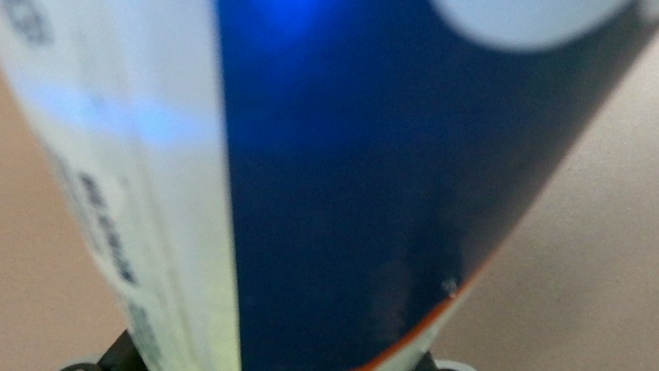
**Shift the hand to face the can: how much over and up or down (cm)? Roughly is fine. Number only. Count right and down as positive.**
[+1, -8]

